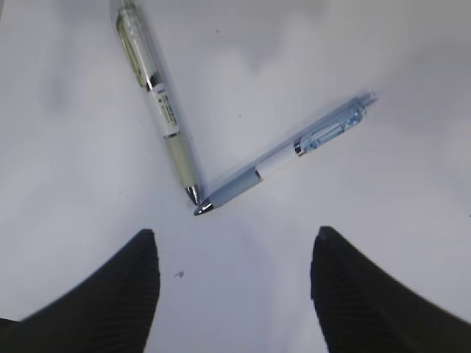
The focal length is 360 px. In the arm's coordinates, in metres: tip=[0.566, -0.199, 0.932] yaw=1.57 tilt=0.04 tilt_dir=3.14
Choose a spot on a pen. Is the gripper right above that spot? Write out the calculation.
Pen: pixel (347, 115)
Spot straight below the gripper: (229, 124)
Offset right in the picture ≈ 0.079 m
Offset up in the picture ≈ 0.008 m
Picture right, in the arm's axes = (cos(yaw), sin(yaw)) = (cos(1.57), sin(1.57)) = (0.001, 1.000)
Picture up, in the arm's axes = (-sin(yaw), cos(yaw)) = (-1.000, 0.001)
Move = offset right × picture right + offset up × picture up = 0.079 × (0.001, 1.000) + 0.008 × (-1.000, 0.001) = (-0.008, 0.079) m
Target = tip + move = (0.566, -0.199) + (-0.008, 0.079) = (0.558, -0.120) m
Distance to move = √((-0.008)² + 0.079²) = 0.079 m
Lined up (within 0.02 m)? 0.079 ≥ 0.02, so no
